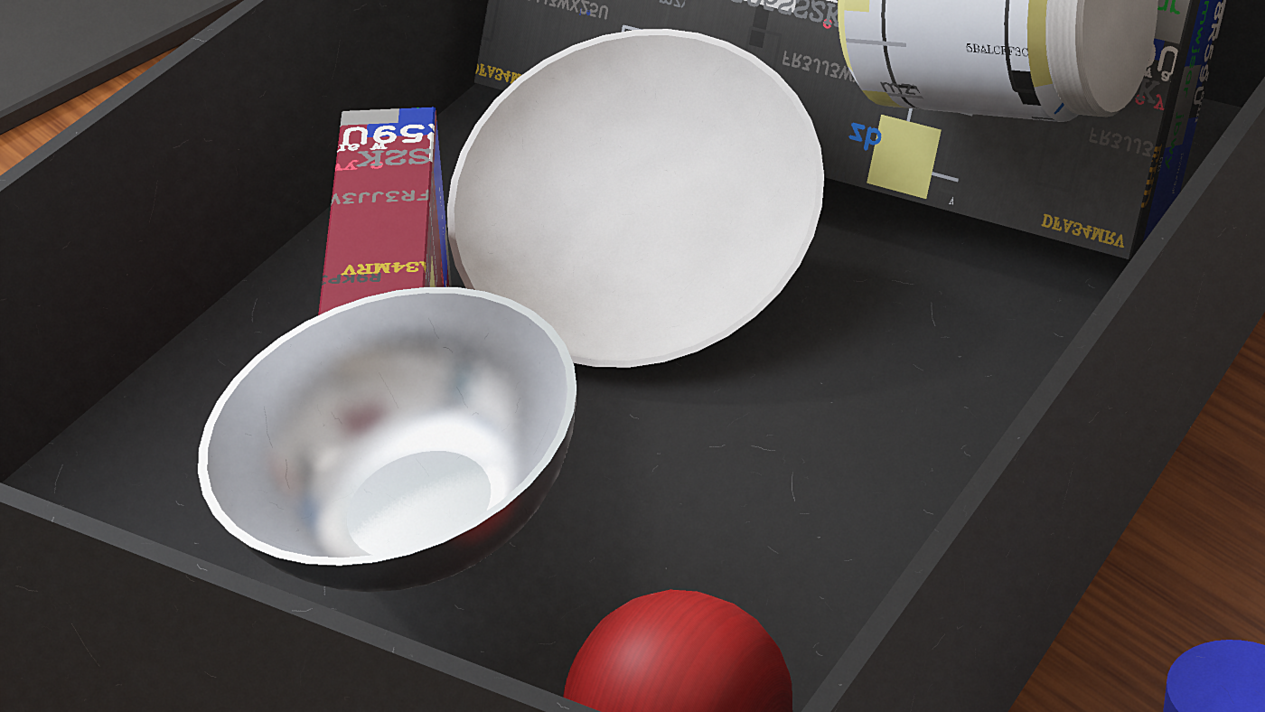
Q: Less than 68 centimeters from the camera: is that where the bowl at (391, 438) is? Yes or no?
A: no
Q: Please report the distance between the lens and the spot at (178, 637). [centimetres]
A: 80.8 centimeters
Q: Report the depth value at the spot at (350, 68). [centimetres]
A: 114.9 centimeters
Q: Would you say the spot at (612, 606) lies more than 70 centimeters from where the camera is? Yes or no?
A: yes
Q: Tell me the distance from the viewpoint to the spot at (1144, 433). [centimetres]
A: 95.9 centimeters
